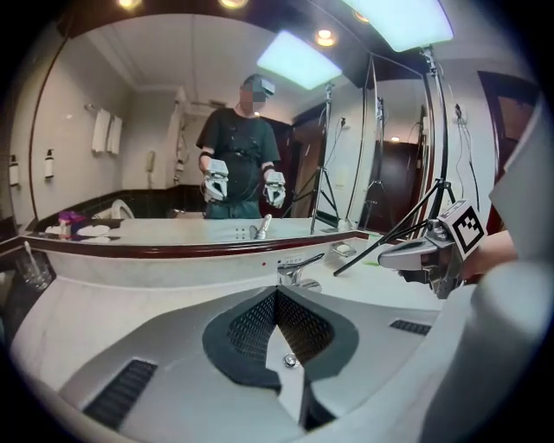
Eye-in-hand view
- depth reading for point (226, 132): 70 cm
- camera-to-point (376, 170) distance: 72 cm
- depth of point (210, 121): 67 cm
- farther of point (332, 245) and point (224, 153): point (224, 153)
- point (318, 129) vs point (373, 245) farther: point (318, 129)
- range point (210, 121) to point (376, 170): 113 cm
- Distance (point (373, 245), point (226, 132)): 95 cm
